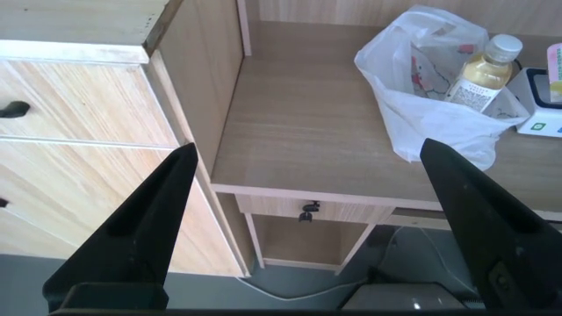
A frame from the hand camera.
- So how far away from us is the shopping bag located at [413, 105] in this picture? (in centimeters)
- Roughly 44.7 cm
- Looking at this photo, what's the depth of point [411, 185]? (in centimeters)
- Roughly 45.7 cm
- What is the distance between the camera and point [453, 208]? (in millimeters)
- Roughly 106 mm
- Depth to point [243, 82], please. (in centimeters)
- Roughly 59.0 cm
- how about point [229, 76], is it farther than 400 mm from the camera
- Yes
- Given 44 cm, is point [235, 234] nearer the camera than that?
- No
